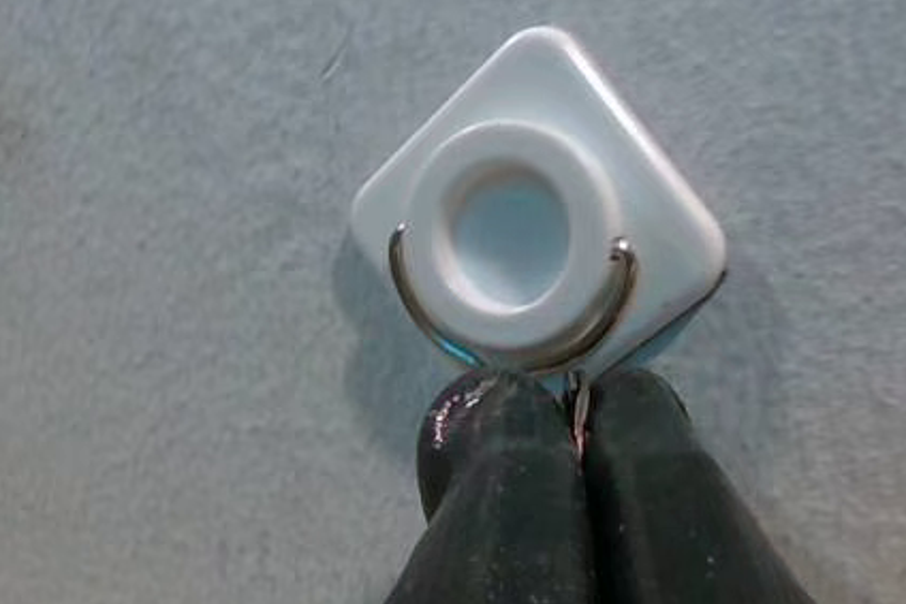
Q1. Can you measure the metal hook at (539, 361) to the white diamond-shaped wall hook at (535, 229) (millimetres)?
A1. 18 mm

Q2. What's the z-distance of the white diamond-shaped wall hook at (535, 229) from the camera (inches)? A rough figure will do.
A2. 5 in

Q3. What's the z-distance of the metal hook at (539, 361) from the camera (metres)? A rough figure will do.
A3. 0.12 m

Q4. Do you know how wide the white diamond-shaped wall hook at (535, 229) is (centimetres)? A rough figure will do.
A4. 4 cm

